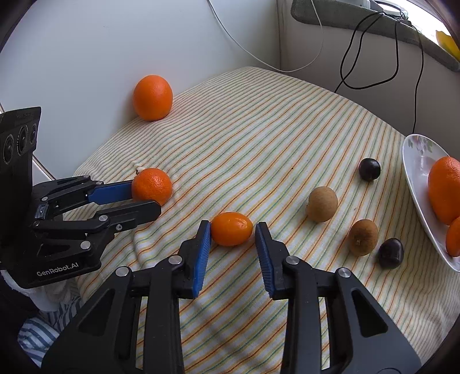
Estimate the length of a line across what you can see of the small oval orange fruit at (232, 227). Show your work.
Real span ~ 2.4 cm
Edges: (232, 211), (232, 246)
Apparent span = 246 - 211 = 35 px
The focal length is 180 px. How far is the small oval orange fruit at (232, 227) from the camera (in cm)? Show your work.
Depth = focal length * real span / apparent span = 180 * 2.4 / 35 = 12.3 cm
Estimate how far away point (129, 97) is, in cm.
23.8
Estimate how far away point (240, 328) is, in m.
0.085
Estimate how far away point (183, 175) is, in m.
0.168
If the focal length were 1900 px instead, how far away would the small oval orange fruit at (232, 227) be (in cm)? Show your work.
Depth = focal length * real span / apparent span = 1900 * 2.4 / 35 = 130.3 cm
